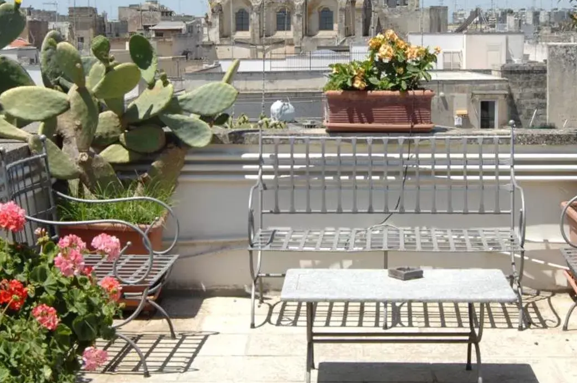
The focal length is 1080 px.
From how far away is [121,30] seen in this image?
2255 inches

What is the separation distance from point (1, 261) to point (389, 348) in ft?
7.07

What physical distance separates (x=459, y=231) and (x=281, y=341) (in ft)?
3.82

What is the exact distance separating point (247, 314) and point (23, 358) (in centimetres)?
251

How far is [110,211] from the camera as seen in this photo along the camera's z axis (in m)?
5.90

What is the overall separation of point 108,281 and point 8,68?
9.06 ft

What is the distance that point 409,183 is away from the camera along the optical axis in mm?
6319

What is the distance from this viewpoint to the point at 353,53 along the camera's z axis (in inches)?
1276

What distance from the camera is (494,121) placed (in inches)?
947

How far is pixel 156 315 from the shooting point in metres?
5.97

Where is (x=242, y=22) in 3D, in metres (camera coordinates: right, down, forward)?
(-3.25, -11.92, 75.41)

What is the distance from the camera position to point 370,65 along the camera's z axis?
6.48m

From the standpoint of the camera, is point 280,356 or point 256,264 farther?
point 256,264

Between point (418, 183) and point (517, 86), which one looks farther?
point (517, 86)

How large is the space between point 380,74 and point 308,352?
2.34 m

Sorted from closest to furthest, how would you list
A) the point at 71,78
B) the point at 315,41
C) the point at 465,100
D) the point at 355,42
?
1. the point at 71,78
2. the point at 465,100
3. the point at 355,42
4. the point at 315,41

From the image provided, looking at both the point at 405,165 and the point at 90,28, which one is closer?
the point at 405,165

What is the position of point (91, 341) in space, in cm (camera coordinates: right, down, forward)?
(-75, 57, 410)

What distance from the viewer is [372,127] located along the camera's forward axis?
21.2 ft

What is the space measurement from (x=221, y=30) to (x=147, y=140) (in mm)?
68777

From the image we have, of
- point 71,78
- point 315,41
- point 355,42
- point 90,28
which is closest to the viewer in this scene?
point 71,78

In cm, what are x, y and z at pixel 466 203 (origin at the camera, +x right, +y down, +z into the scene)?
(100, 7, 607)

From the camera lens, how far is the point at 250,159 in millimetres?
6437
